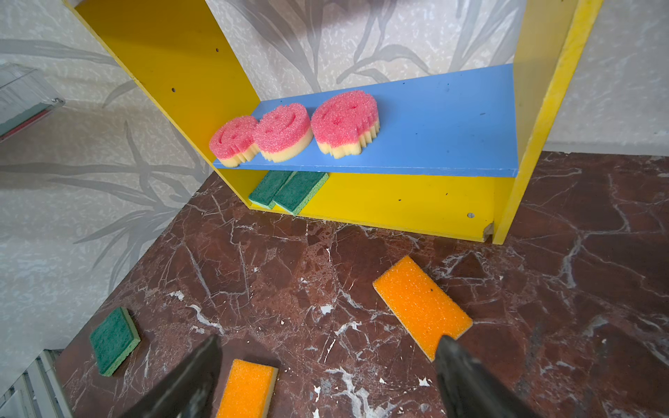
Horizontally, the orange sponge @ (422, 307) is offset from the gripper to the right.
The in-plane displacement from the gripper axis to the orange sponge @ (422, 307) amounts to 5.2 inches to the right and 6.4 inches down.
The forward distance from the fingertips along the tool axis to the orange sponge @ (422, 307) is 6.5 inches.
